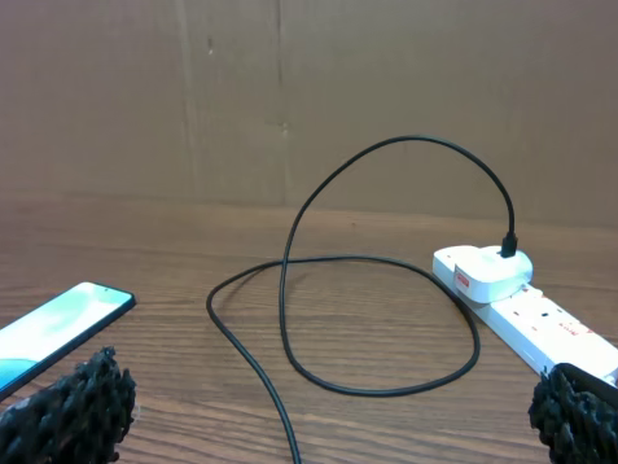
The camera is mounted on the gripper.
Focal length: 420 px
depth of the phone	14 inches
the phone sideways correction	11 inches to the left
